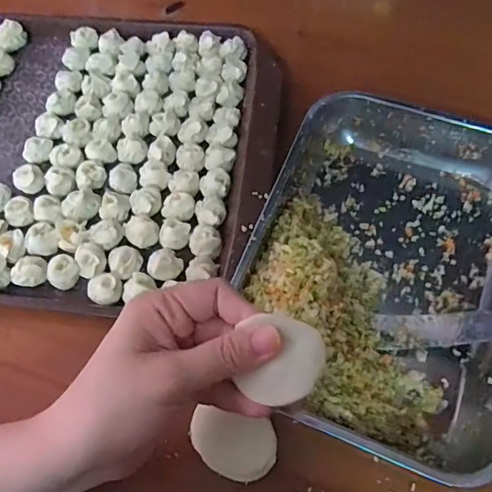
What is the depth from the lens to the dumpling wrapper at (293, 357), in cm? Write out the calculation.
Edge pixels: (278, 311), (278, 407)
True size parallel to the image plane ≈ 4.9 cm
Size in pixels = 407 − 311 = 96 px
Focal length ≈ 480 px
Depth = focal length × true size / size in pixels = 480 × 4.9 / 96 = 24.5 cm
